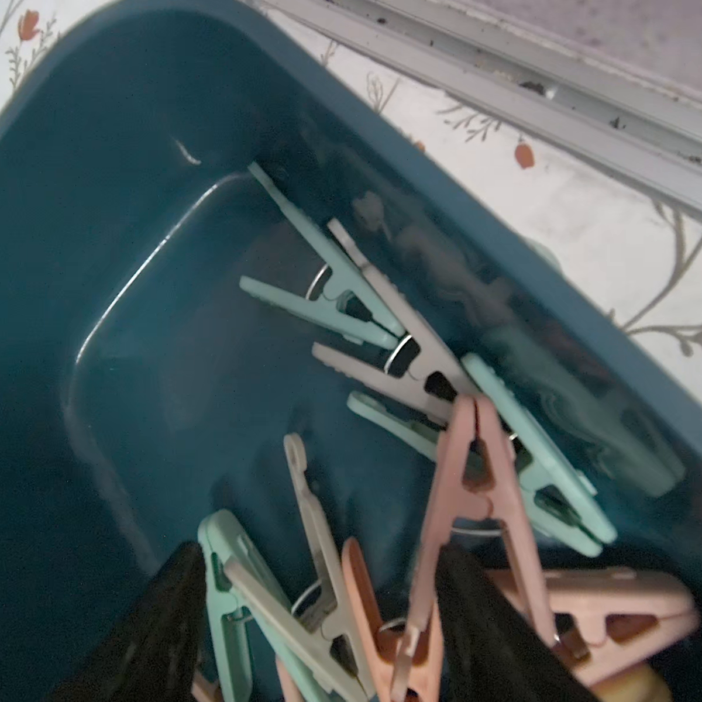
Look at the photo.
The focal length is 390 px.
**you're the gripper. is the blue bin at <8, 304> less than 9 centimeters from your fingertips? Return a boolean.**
False

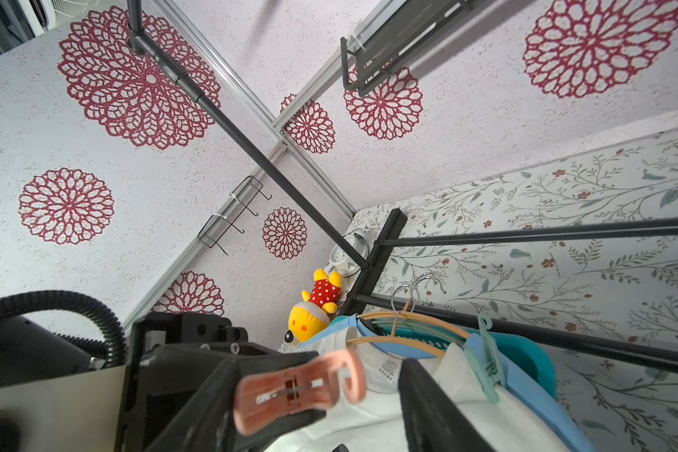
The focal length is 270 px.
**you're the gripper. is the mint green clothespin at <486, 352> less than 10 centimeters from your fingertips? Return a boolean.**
False

